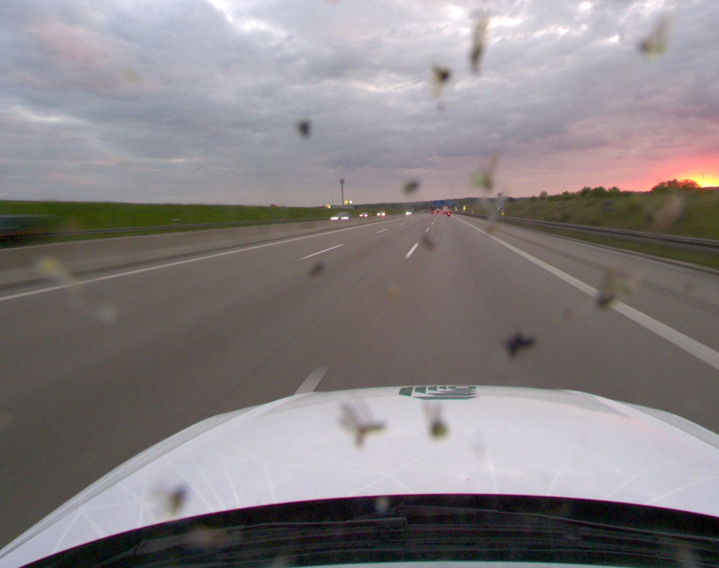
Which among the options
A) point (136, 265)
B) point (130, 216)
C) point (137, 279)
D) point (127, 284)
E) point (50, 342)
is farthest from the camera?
point (130, 216)

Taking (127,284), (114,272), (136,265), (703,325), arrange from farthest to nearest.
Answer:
(136,265), (114,272), (127,284), (703,325)

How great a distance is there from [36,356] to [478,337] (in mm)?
4787

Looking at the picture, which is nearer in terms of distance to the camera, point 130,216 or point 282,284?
point 282,284

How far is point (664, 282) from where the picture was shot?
27.9 feet

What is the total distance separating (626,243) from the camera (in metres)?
15.6

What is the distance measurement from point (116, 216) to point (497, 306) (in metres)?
52.4

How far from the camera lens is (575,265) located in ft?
37.5

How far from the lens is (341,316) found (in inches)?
276

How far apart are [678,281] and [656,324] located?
356 centimetres

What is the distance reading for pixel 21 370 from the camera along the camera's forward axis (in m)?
5.44

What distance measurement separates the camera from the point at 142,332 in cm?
671

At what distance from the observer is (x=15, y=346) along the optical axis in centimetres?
639

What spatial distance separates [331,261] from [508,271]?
18.6ft

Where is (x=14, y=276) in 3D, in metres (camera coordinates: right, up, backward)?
(-7.47, 0.28, -11.93)

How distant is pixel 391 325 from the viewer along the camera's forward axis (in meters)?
6.39

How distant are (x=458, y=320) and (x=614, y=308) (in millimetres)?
2366

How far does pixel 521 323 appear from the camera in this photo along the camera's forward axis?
20.1ft

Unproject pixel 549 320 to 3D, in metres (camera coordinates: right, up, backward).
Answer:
(2.51, -0.48, -6.08)

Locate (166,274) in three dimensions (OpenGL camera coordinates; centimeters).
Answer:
(-478, 34, -1310)

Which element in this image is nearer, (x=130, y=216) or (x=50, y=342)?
(x=50, y=342)

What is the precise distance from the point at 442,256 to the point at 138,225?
4576 centimetres

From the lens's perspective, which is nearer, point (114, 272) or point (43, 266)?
point (43, 266)
